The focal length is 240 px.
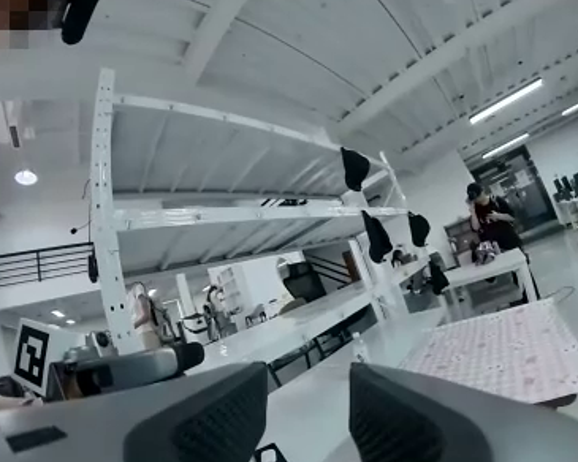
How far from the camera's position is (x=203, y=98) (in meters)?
1.744

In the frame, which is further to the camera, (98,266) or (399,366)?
(399,366)

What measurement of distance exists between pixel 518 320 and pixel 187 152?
162.9 cm

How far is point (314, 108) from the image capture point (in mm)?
2445

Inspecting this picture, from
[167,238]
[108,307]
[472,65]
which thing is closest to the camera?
[108,307]

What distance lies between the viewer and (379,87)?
7.709 ft

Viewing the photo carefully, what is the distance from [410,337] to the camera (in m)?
1.223

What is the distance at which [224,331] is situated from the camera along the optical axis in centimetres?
477.7

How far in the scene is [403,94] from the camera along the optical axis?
7.260 ft

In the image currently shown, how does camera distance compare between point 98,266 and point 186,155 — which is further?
point 186,155

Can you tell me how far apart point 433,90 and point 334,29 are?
173.2 centimetres

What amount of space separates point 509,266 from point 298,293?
1900mm

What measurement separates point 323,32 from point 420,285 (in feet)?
13.192

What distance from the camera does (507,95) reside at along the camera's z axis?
2150mm

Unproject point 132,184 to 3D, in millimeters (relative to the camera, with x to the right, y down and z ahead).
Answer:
(-744, -229, 1038)

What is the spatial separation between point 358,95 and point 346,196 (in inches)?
48.23

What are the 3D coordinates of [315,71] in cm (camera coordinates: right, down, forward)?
(22.2, -144.9, 196.9)

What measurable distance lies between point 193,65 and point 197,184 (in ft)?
2.953

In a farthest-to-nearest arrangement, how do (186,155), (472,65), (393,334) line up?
(472,65) > (393,334) > (186,155)

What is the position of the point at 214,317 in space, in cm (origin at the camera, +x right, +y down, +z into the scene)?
(-159.0, 179.7, 476.3)

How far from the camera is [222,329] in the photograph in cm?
479.0

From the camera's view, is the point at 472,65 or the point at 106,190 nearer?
the point at 106,190

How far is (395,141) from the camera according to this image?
11.838 feet
